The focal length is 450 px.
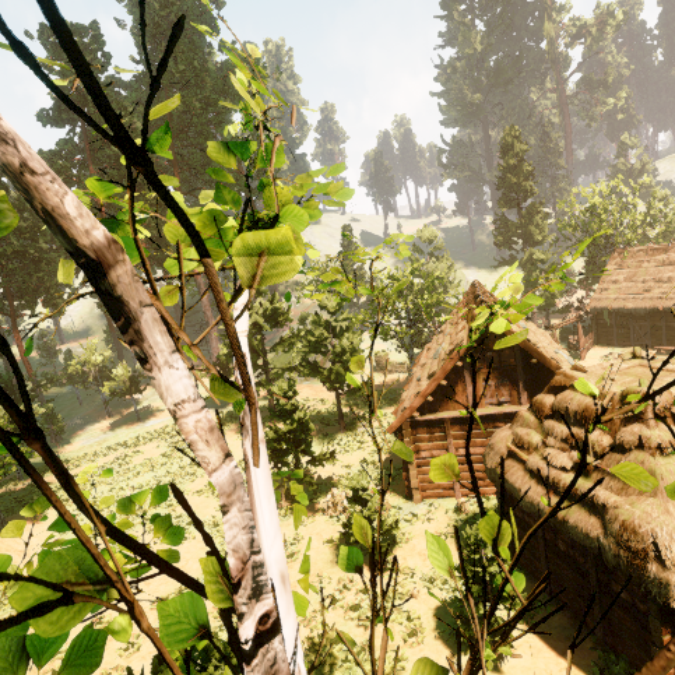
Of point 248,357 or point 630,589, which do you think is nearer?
point 248,357

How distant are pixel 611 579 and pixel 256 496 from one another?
11.9 metres

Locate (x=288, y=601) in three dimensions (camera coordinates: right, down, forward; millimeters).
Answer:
(-208, 1167, 2014)

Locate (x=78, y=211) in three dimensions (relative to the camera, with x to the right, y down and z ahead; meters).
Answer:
(-0.62, -0.30, 1.13)

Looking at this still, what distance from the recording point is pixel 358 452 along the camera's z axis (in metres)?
25.9

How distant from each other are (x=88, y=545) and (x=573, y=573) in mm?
14203

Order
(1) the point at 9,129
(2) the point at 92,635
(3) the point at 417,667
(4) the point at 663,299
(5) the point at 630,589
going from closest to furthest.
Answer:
(1) the point at 9,129
(3) the point at 417,667
(2) the point at 92,635
(5) the point at 630,589
(4) the point at 663,299

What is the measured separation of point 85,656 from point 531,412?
43.1 ft

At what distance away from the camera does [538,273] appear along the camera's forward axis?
4299 centimetres

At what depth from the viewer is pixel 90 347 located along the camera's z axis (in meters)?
43.6

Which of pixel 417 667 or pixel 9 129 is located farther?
pixel 417 667

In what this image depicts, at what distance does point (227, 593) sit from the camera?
4.67 feet

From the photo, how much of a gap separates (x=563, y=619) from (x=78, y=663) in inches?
549

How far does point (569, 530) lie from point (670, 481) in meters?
2.60

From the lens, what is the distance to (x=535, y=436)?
1273 centimetres

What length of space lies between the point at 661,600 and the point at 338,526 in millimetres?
12762

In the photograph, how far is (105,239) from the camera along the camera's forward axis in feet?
3.84

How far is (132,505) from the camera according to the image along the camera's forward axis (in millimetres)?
5387

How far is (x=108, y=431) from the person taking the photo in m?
39.2

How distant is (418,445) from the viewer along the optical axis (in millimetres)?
18891

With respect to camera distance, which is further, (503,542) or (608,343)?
(608,343)

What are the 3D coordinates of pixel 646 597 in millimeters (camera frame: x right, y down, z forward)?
(6843, 5747, 9488)

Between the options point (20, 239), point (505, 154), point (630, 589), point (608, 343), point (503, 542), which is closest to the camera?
point (503, 542)
